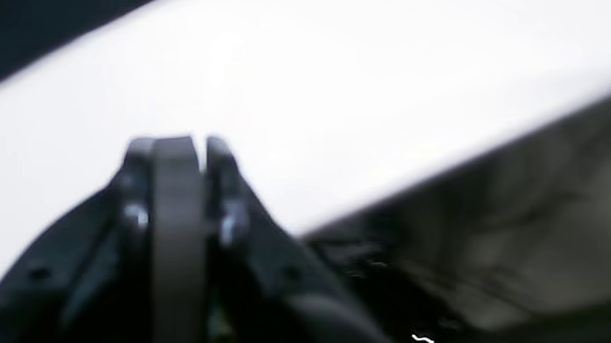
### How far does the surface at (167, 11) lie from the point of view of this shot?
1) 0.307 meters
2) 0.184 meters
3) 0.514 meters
2)

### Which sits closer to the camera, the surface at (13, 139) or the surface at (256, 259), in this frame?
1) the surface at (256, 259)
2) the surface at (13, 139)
1)

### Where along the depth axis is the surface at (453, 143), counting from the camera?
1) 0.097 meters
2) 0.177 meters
2)

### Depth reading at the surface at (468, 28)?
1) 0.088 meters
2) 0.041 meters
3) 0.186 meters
3)

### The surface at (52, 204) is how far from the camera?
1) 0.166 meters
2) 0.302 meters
1)

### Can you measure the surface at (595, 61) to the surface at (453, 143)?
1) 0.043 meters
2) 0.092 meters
1)

